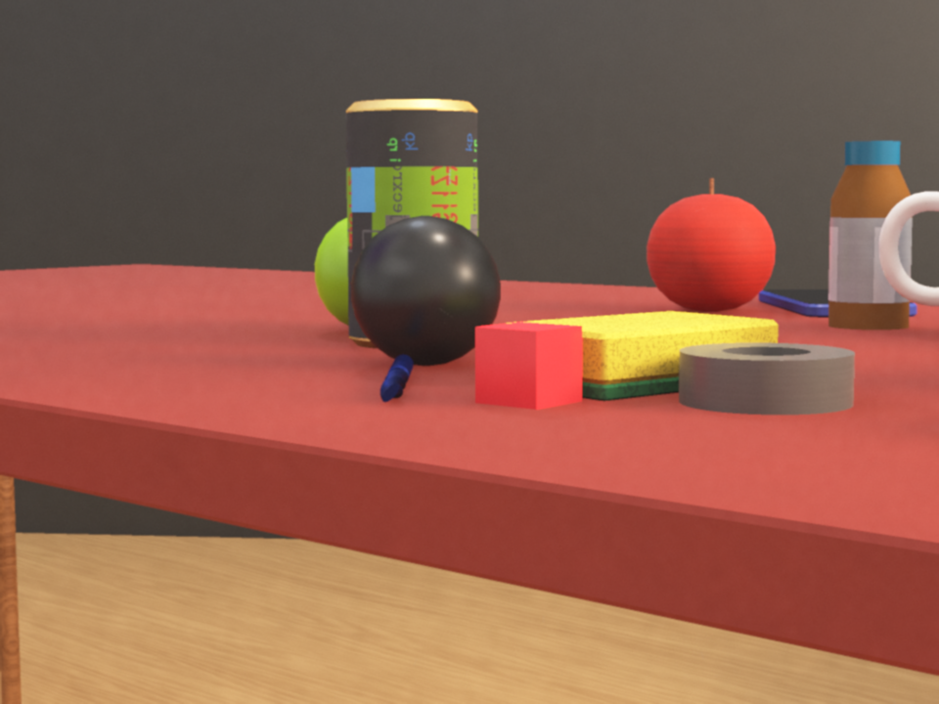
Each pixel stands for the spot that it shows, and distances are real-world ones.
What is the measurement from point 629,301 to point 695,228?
0.139 m

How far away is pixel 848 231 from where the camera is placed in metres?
0.853

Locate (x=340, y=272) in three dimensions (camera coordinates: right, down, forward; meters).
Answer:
(-0.069, -0.043, 0.820)

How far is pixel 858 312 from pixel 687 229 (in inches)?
5.47

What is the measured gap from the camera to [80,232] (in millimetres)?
3615

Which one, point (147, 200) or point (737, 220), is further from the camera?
point (147, 200)

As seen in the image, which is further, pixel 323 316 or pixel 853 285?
pixel 323 316

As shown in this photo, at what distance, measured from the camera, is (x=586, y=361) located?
571 millimetres

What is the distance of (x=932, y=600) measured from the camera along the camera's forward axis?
0.337 meters

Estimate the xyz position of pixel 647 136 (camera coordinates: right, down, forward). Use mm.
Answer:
(399, -485, 3441)

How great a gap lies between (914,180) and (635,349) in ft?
9.784

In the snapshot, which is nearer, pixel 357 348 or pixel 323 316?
pixel 357 348

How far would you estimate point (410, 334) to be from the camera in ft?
2.150

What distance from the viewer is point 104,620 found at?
2.948 meters

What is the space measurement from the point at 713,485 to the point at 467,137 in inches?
15.14

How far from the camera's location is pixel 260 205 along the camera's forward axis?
3559 millimetres

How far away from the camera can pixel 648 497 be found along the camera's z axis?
38.9 cm

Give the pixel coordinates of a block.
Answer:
[528,365]
